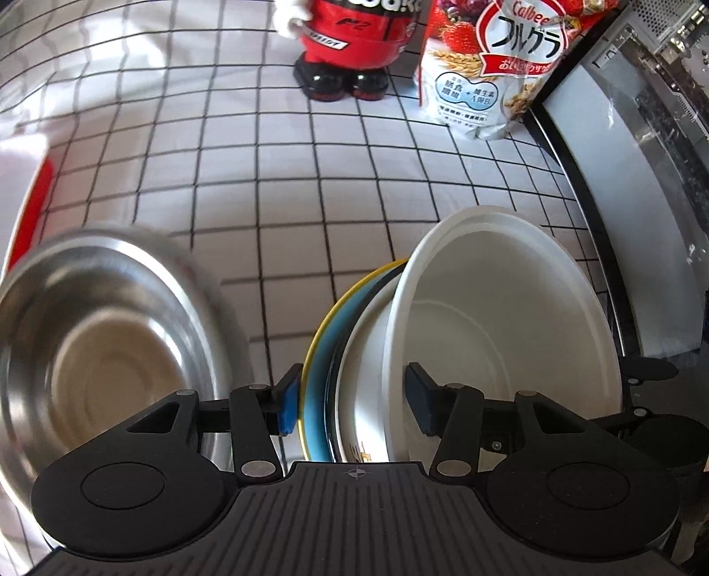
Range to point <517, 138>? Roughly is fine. 0.34 metres
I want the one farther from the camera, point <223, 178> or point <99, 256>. point <223, 178>
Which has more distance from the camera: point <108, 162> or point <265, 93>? point <265, 93>
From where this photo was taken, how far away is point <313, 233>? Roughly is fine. 0.23 metres
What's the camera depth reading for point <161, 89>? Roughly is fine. 0.23 metres
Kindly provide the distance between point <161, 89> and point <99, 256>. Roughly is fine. 0.20 metres
